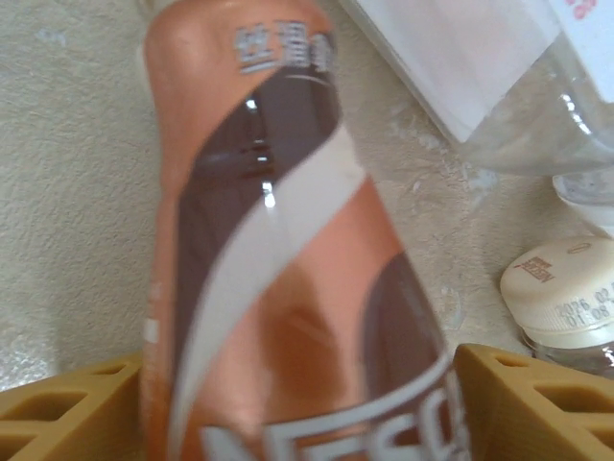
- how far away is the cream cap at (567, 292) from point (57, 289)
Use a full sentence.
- The actual distance between point (57, 289) and the cream cap at (567, 292) is close to 4.8 in.
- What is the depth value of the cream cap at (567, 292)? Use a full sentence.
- From the look of it, the cream cap at (567, 292) is 3.6 in from the camera.
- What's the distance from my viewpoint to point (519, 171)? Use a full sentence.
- From where the picture was taken, point (519, 171) is about 3.7 in away.
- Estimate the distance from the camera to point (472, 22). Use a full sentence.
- The estimated depth of point (472, 22) from the camera is 2.6 in.
